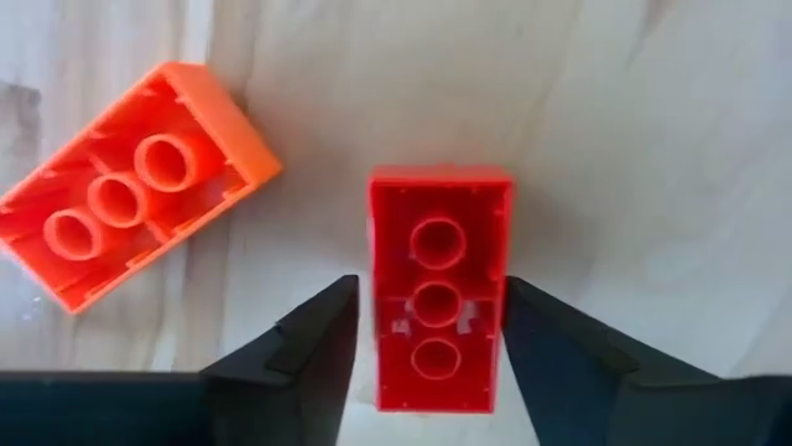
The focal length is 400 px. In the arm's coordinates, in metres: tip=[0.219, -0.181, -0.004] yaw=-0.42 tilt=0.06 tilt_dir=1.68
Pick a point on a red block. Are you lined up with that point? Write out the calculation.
Red block: pixel (439, 285)
Spot straight below the gripper: (436, 296)
Gap right in the picture ≈ 0.000 m
Gap up in the picture ≈ 0.010 m
Picture right, in the arm's axes = (cos(yaw), sin(yaw)) = (cos(-0.42), sin(-0.42)) = (0.913, -0.408)
Picture up, in the arm's axes = (-sin(yaw), cos(yaw)) = (0.408, 0.913)
Move = gap right × picture right + gap up × picture up = 0.000 × (0.913, -0.408) + 0.010 × (0.408, 0.913) = (0.004, 0.009) m
Goal = tip + move = (0.219, -0.181) + (0.004, 0.009) = (0.223, -0.172) m
Distance to move = √(0.004² + 0.009²) = 0.010 m
Lined up (within 0.02 m)? 0.010 < 0.02, so yes
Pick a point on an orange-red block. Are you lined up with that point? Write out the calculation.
Orange-red block: pixel (130, 186)
Spot straight below the gripper: (436, 296)
Gap right in the picture ≈ -0.072 m
Gap up in the picture ≈ 0.032 m
Picture right, in the arm's axes = (cos(yaw), sin(yaw)) = (cos(-0.42), sin(-0.42)) = (0.913, -0.408)
Picture up, in the arm's axes = (-sin(yaw), cos(yaw)) = (0.408, 0.913)
Move = gap right × picture right + gap up × picture up = -0.072 × (0.913, -0.408) + 0.032 × (0.408, 0.913) = (-0.053, 0.059) m
Goal = tip + move = (0.219, -0.181) + (-0.053, 0.059) = (0.166, -0.122) m
Distance to move = √((-0.053)² + 0.059²) = 0.079 m
Lined up (within 0.02 m)? 0.079 ≥ 0.02, so no
